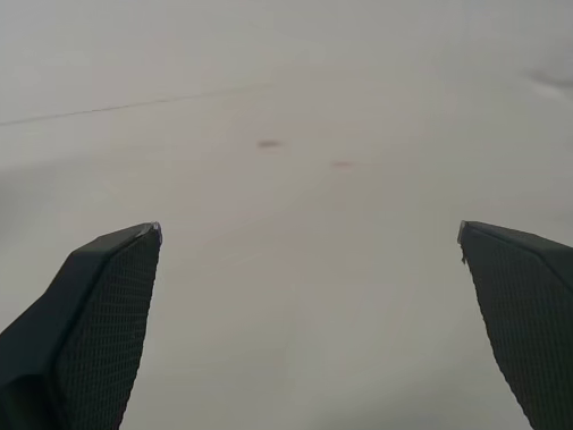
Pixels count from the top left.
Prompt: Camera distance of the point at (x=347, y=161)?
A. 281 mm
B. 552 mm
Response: A.

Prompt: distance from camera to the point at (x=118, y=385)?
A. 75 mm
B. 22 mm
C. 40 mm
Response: A.

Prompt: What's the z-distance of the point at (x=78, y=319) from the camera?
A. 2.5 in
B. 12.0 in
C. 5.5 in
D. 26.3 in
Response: A.

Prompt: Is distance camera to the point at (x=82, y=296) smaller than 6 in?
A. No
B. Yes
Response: B.

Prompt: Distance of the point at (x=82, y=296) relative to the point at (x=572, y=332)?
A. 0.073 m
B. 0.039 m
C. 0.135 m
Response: A.

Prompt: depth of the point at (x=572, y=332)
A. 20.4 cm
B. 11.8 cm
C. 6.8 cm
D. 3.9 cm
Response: C.

